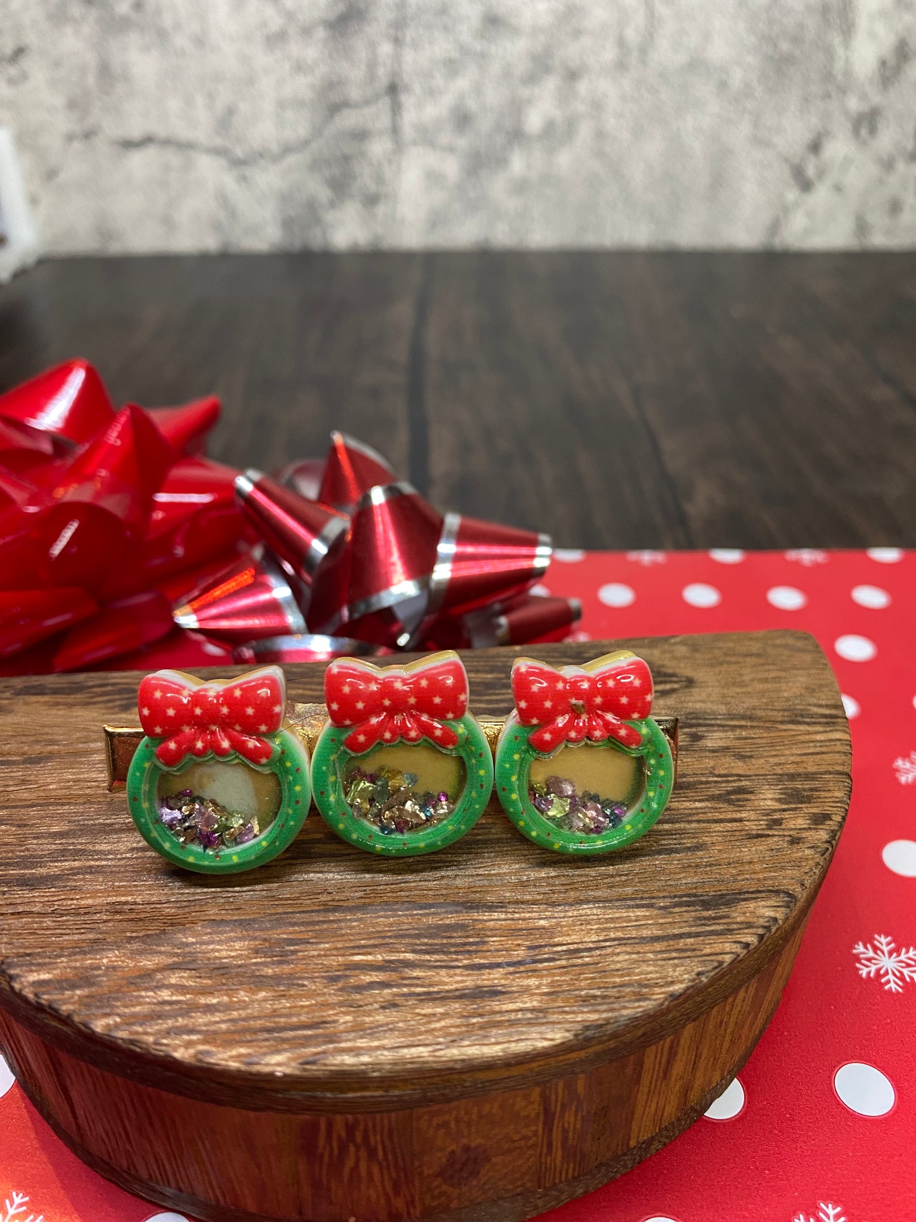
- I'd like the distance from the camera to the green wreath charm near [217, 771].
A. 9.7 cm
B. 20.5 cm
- B
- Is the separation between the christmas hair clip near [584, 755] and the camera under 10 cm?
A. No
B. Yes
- A
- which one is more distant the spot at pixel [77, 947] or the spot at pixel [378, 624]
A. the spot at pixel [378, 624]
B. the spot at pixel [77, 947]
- A
